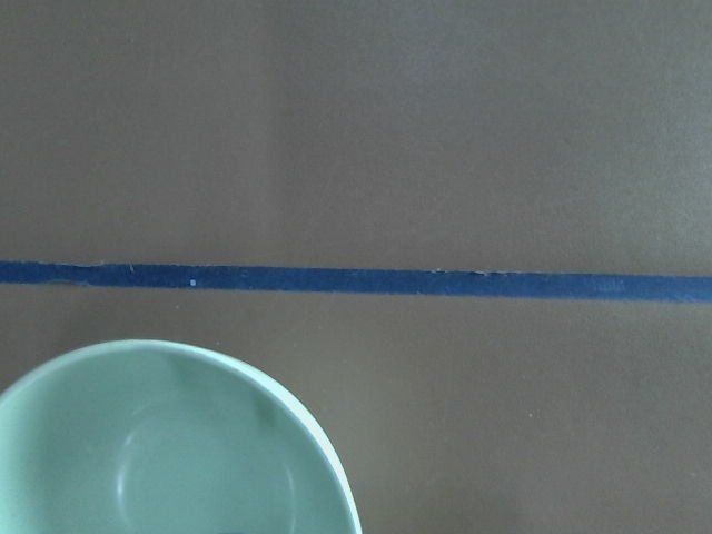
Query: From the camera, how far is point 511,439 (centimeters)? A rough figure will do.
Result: It's 20 cm away.
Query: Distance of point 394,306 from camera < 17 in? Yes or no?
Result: Yes.
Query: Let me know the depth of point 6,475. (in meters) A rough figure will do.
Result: 0.18 m from the camera.
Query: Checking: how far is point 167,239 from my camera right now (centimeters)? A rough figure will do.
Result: The depth is 22 cm.
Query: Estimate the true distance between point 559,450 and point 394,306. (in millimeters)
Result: About 85 mm, straight-line.
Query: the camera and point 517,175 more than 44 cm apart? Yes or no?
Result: No.
